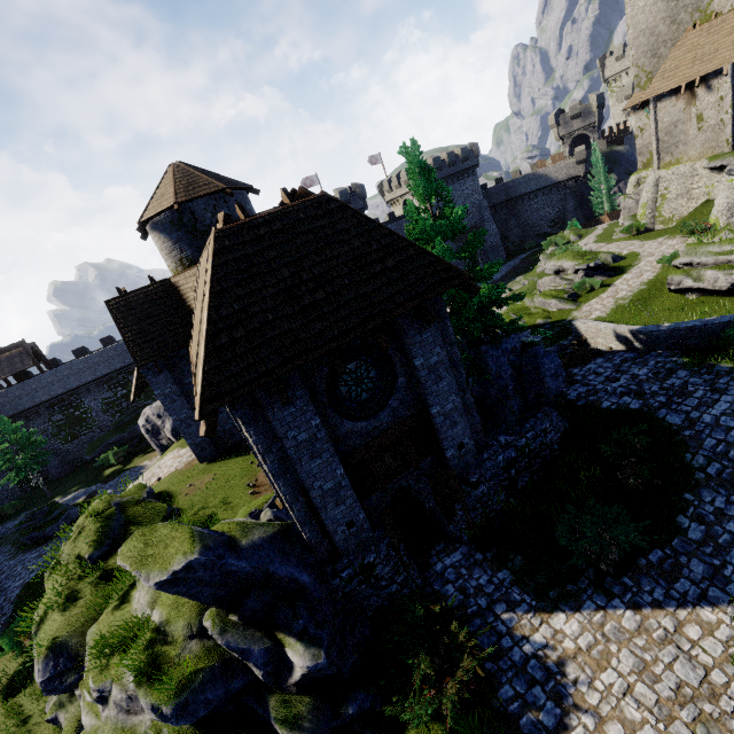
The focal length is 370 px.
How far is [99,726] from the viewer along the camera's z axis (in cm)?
917

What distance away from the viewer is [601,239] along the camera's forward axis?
124ft

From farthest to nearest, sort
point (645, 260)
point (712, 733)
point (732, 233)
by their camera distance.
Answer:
point (645, 260), point (732, 233), point (712, 733)

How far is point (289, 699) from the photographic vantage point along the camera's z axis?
7.79 metres

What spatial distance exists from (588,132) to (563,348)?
5445cm

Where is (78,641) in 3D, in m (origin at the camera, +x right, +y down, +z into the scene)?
(-8.55, 8.15, 10.88)

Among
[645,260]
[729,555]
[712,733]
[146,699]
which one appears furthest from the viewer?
[645,260]

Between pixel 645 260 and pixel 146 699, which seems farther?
pixel 645 260

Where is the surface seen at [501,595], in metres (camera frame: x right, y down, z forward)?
(3.50, 5.94, 9.53)

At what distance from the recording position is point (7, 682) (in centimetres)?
1595

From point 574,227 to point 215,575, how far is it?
5407cm

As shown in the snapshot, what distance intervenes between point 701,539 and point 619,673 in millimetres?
3823

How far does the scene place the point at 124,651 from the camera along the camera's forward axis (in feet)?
30.1

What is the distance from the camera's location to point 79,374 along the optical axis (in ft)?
129

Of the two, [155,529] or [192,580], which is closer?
[192,580]

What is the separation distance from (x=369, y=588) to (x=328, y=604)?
124cm

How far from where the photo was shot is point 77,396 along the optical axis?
4003 cm

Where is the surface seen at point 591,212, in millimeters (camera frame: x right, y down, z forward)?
(32571, -22408, 53312)

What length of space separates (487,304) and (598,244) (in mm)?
31186

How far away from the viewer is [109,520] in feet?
48.0

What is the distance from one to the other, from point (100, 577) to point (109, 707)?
478cm

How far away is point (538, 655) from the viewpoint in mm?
8297

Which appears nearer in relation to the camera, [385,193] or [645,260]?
[645,260]
